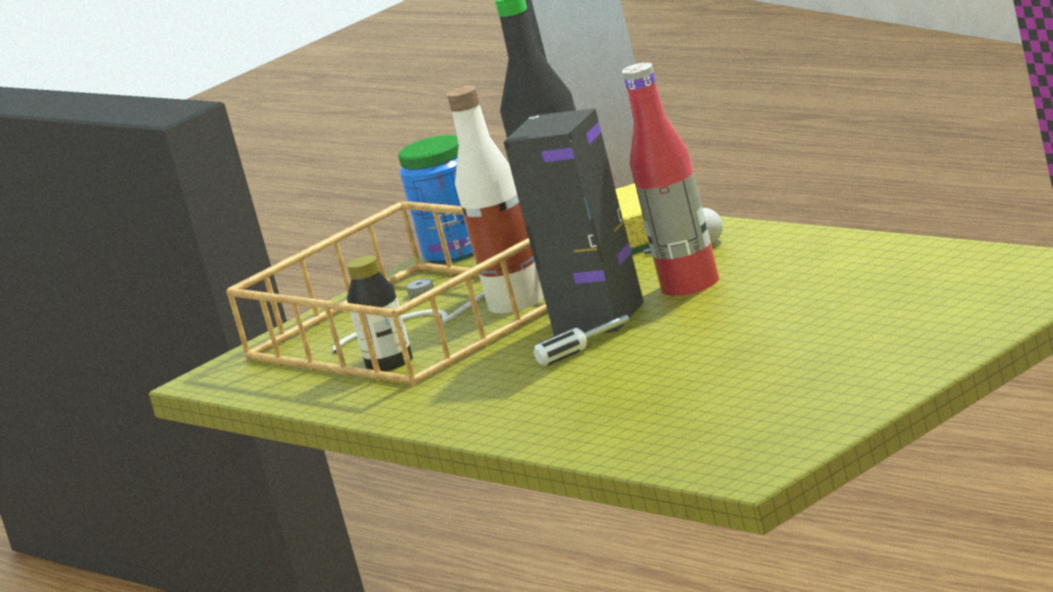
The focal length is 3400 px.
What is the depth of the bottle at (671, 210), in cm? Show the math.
Actual size ~ 23.7 cm
Edges: (636, 64), (692, 292)
Size in pixels = sqrt((692 - 636)**2 + (292 - 64)**2) = 235 px
Depth = focal length * actual size / size in pixels = 3400 * 23.7 / 235 = 342.9 cm
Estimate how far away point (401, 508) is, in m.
5.669
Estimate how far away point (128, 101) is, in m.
5.231
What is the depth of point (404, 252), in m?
7.012
